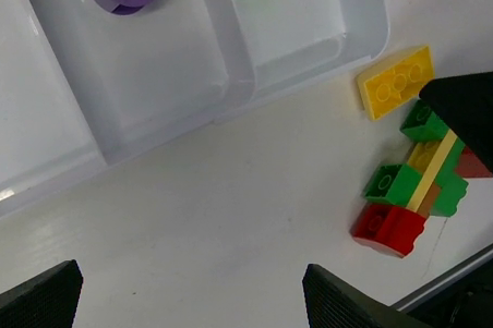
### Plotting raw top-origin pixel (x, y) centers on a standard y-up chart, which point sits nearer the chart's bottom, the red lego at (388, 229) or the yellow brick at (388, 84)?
the yellow brick

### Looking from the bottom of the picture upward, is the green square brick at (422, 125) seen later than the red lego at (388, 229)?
yes

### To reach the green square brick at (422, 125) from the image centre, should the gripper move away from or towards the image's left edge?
away from

